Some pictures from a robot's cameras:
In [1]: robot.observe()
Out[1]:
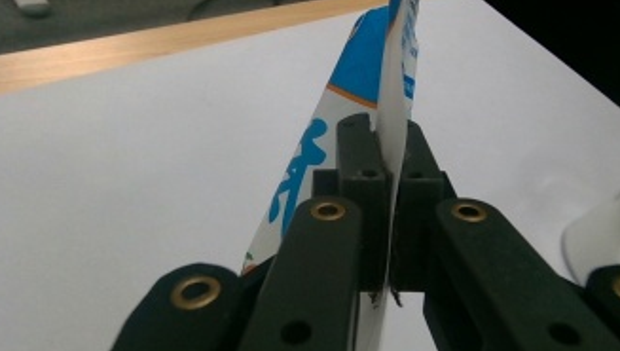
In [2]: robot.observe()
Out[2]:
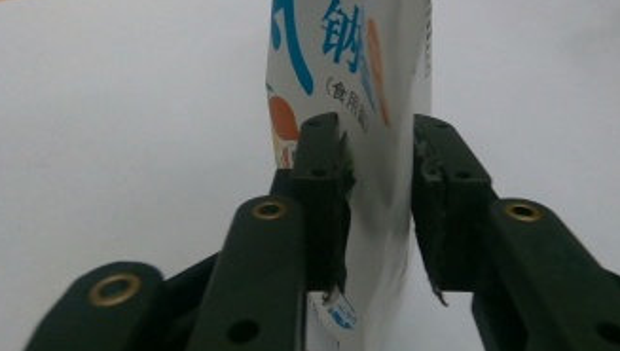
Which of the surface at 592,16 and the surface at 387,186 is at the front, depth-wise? The surface at 387,186
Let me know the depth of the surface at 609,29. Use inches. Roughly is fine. 12 in
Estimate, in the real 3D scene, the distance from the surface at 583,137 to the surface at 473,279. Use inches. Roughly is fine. 8 in
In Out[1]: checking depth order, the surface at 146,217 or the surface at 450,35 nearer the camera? The surface at 146,217
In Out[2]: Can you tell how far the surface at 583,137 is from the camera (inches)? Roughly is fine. 9 in
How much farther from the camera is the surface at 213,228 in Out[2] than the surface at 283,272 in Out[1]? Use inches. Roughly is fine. 5 in
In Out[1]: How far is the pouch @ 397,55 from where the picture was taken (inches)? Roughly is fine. 4 in
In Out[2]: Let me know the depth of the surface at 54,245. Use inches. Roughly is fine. 7 in
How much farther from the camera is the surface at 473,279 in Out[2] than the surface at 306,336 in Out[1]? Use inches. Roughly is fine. 1 in
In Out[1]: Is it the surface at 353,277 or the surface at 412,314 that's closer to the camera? The surface at 353,277
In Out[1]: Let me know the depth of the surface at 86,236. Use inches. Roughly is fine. 8 in
